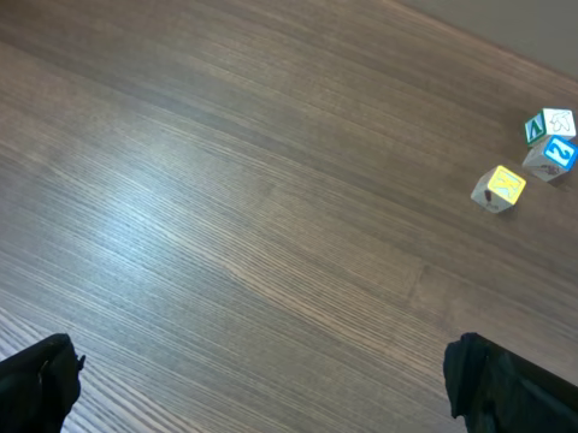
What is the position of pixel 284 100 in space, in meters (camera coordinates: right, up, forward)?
(-0.005, 0.126, 0.424)

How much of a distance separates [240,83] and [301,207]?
15.6 cm

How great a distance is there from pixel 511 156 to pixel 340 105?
191 mm

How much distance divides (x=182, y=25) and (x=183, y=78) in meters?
0.073

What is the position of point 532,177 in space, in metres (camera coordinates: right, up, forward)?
(0.256, 0.041, 0.423)

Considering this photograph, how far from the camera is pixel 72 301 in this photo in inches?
13.38

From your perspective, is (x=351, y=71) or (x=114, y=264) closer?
(x=114, y=264)

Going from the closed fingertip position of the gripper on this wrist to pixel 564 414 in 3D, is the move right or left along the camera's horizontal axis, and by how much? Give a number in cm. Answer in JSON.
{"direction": "right", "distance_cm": 5.0}

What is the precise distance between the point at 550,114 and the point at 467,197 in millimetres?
121

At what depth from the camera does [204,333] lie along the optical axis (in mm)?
343

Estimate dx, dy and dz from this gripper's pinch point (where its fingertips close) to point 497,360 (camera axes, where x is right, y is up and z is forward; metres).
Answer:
(0.049, 0.005, -0.014)

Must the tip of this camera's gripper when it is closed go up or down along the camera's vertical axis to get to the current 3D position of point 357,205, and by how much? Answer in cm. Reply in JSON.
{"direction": "up", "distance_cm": 4.5}

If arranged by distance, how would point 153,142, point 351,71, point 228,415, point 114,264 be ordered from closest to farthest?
1. point 228,415
2. point 114,264
3. point 153,142
4. point 351,71

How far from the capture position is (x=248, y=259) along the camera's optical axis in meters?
0.368

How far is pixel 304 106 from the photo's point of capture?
1.391 feet

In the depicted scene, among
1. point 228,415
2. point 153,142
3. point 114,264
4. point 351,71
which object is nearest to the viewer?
point 228,415

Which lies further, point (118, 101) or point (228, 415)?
point (118, 101)

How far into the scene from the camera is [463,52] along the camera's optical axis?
18.33 inches

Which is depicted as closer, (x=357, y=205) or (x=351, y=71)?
(x=357, y=205)

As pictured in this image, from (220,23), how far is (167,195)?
219 mm

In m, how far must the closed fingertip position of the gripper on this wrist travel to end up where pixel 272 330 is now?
0.264

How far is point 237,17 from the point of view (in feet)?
1.488

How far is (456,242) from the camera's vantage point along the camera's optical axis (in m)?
0.392

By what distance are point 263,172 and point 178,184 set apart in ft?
0.279

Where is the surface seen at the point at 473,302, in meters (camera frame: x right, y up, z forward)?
(0.173, -0.081, 0.375)

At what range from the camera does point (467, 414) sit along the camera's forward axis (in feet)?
0.303

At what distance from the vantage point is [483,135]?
0.433 metres
